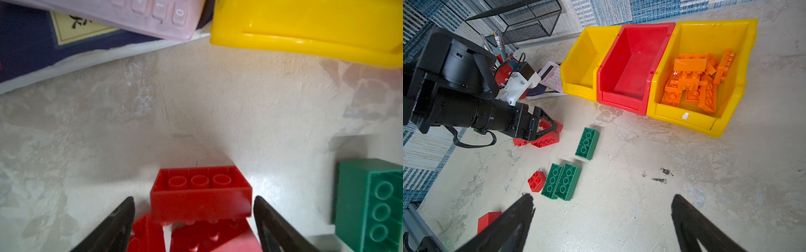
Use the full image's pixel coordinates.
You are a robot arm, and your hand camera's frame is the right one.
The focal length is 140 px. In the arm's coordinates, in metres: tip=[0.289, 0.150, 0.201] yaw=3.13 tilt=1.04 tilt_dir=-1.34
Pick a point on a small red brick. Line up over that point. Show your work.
Small red brick: pixel (536, 181)
Going straight down, the gripper lands at: (640, 208)
Offset right in the picture ≈ -0.223 m
Offset up in the picture ≈ 0.053 m
Picture right, in the arm's axes = (cos(yaw), sin(yaw)) = (cos(3.13), sin(3.13)) = (-1.000, 0.012)
Picture up, in the arm's axes = (-sin(yaw), cos(yaw)) = (-0.012, -1.000)
Move = offset right · picture right + offset up · picture up = -0.223 · (-1.000, 0.012) + 0.053 · (-0.012, -1.000) = (0.222, -0.056) m
Goal = tip + move = (0.289, 0.150) + (0.222, -0.056) = (0.511, 0.094) m
Distance to move = √(0.222² + (-0.056)²) = 0.229 m
Lined up already (within 0.02 m)? 0.229 ≥ 0.02, so no
